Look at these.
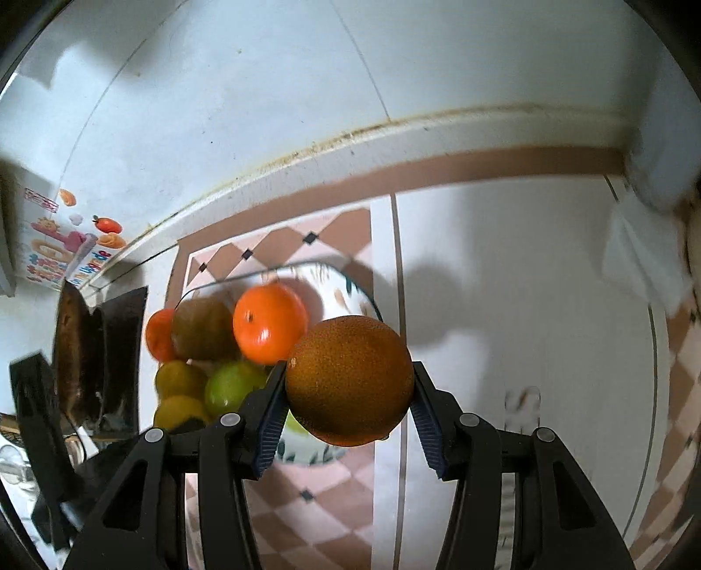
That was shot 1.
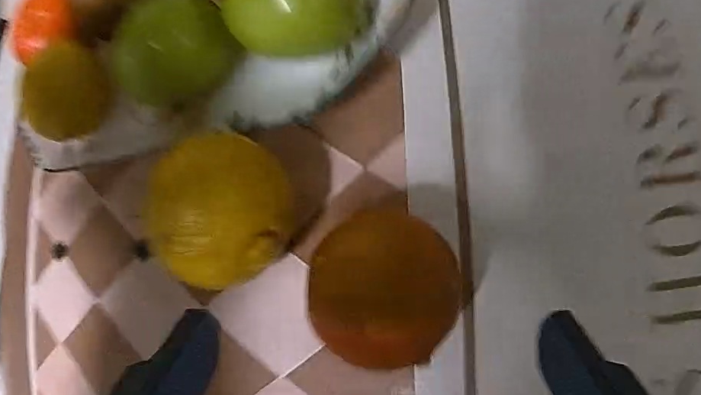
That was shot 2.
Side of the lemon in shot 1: left.
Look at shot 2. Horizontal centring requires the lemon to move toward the right.
